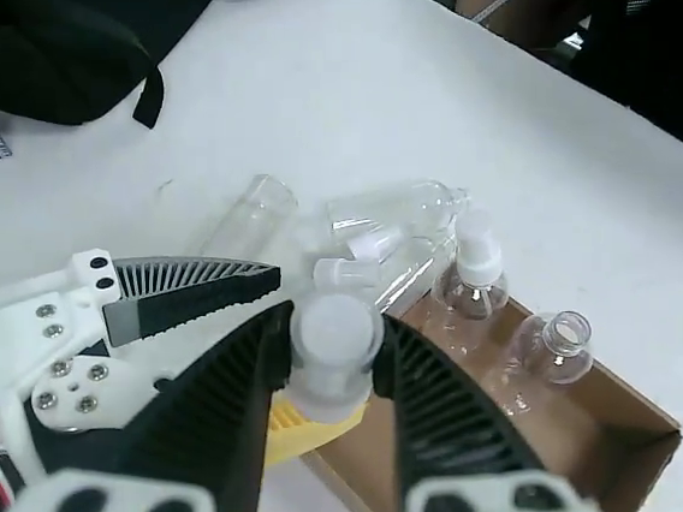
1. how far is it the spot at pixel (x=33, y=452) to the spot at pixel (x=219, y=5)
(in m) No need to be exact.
Around 0.55 m.
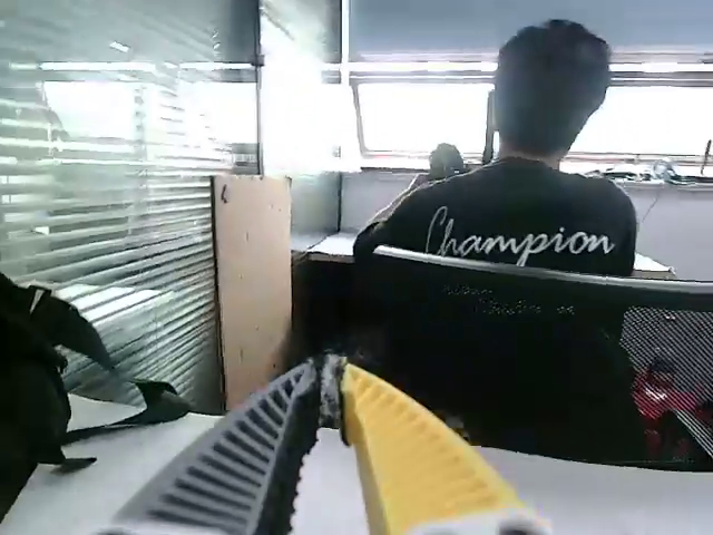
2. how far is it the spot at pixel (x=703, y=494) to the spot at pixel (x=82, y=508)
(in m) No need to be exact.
Around 0.46 m.
